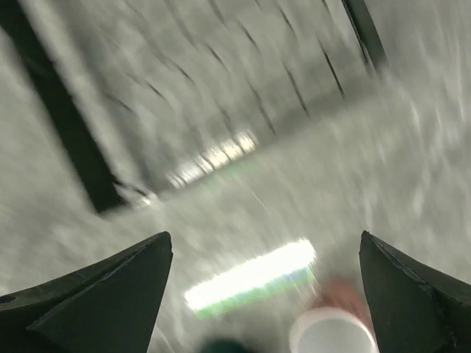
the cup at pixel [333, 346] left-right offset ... 2.1 inches right.
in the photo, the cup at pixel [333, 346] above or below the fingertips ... Below.
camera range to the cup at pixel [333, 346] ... 10.7 inches.
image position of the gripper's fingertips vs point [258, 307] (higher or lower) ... Higher.
